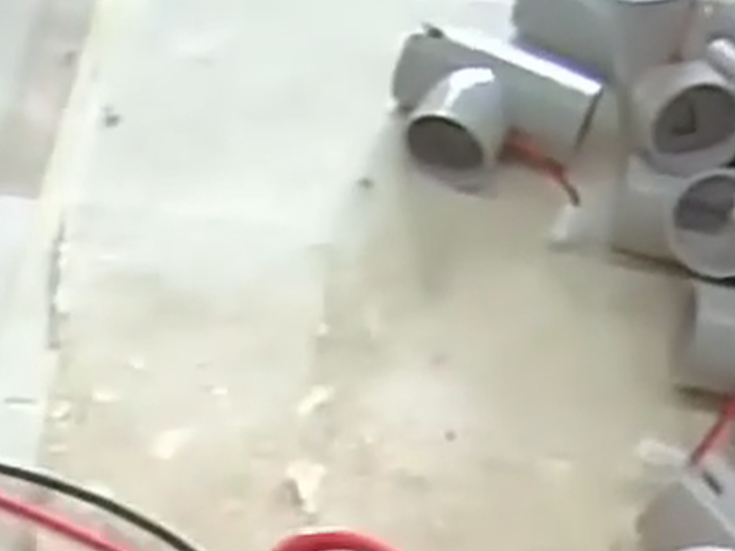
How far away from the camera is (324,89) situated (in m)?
0.52

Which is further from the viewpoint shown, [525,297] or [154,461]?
[525,297]

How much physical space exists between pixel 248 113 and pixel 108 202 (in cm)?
6.6

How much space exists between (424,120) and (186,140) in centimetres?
9.1

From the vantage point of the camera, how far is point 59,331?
0.45m

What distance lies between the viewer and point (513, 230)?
0.49 metres

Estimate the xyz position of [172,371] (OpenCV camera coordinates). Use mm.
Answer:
(-65, 32, 441)

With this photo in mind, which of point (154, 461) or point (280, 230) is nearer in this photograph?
point (154, 461)

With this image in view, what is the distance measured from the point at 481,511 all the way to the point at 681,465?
63 mm

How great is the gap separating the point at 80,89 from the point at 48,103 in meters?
0.01

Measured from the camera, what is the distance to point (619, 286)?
0.48 metres

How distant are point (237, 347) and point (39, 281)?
7.3 centimetres

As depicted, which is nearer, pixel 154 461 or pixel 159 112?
pixel 154 461

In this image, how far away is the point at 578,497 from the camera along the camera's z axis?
1.391ft

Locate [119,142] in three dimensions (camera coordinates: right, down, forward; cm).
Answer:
(-9.4, -5.0, 49.5)

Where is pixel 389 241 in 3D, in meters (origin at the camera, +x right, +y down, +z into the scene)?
(0.008, -0.013, 0.480)

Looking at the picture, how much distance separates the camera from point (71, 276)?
0.46 metres

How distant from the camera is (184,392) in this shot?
436 millimetres

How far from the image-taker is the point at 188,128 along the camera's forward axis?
19.72 inches

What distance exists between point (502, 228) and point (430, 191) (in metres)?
0.03

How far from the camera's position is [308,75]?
52.1cm
